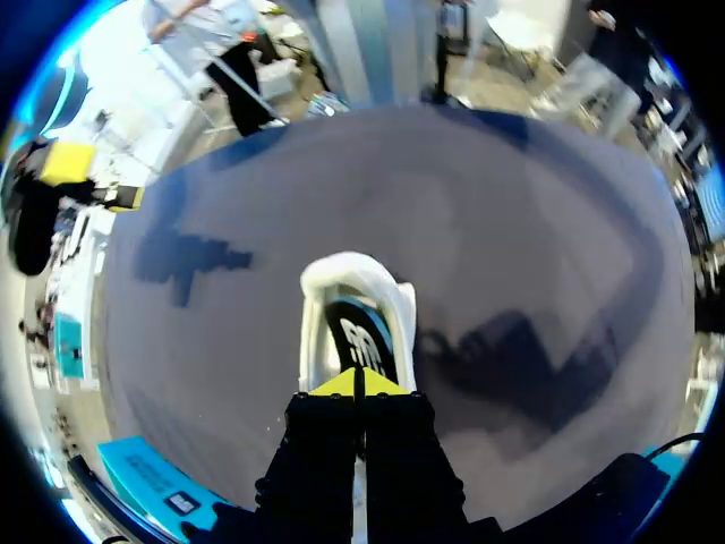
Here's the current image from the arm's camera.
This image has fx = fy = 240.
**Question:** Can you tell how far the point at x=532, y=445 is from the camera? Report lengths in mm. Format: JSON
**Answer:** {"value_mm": 170}

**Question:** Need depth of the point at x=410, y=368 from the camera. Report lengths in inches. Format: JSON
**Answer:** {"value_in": 5.9}

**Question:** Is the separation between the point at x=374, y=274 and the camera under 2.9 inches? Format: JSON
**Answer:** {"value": false}

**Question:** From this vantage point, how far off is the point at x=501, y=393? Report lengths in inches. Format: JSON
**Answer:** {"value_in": 7.7}

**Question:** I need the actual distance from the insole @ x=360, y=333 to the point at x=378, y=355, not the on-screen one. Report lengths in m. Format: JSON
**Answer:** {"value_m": 0.019}

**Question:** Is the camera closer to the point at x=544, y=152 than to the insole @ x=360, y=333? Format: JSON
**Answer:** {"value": false}

